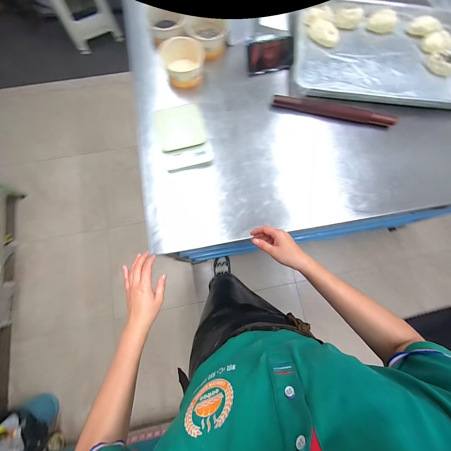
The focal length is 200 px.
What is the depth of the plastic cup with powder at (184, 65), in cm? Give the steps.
Edge pixels: (181, 36), (181, 89)
Actual size ≈ 17.0 cm
Apparent size = 89 - 36 = 53 px
Distance = focal length * actual size / apparent size = 200 * 17.0 / 53 = 64.2 cm
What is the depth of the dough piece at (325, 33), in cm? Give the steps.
Edge pixels: (309, 26), (339, 40)
Actual size ≈ 11.9 cm
Apparent size = sqrt((339 - 309)^2 + (40 - 26)^2) = 33 px
Distance = focal length * actual size / apparent size = 200 * 11.9 / 33 = 72.1 cm
